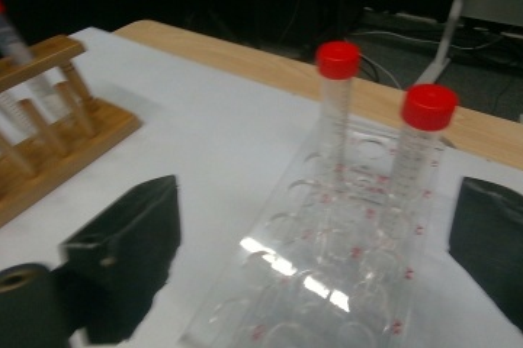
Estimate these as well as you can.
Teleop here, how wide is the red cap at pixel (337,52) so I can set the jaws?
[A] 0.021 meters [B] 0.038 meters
A
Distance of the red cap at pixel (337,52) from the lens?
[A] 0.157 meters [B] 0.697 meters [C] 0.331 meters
A
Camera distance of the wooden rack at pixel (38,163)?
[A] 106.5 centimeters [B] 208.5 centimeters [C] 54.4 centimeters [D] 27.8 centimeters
D
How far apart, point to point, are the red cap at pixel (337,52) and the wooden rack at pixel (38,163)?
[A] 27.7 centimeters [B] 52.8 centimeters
A
